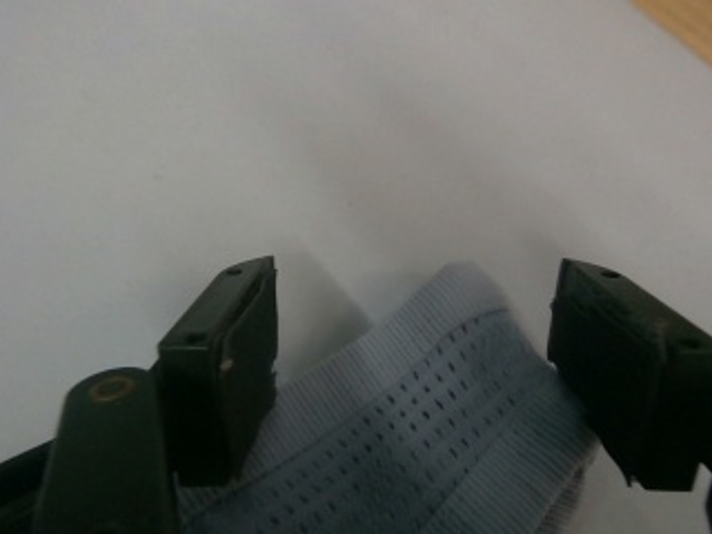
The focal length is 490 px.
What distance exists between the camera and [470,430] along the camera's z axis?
3.51 inches

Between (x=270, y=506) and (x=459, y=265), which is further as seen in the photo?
(x=459, y=265)

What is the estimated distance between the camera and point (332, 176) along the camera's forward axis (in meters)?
0.127

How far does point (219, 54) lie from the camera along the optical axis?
13.6 centimetres

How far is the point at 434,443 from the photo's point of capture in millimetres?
88

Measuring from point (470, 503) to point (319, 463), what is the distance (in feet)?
0.091

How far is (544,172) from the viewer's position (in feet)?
0.428

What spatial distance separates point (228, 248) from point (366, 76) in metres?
0.062

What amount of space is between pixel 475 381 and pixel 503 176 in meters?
0.062

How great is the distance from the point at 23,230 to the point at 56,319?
0.98 inches

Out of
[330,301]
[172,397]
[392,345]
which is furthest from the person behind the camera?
[330,301]

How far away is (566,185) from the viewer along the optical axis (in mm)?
130

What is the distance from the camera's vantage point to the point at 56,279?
0.381 feet

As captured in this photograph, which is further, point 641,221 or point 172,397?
point 641,221

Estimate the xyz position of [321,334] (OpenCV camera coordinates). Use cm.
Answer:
(-0.8, 1.5, 11.0)

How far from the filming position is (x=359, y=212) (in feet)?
0.408

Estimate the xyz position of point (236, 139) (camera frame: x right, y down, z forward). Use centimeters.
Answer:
(-3.1, -3.4, 12.9)

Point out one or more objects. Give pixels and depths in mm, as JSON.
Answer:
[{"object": "garment", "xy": [419, 423], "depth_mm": 90}]
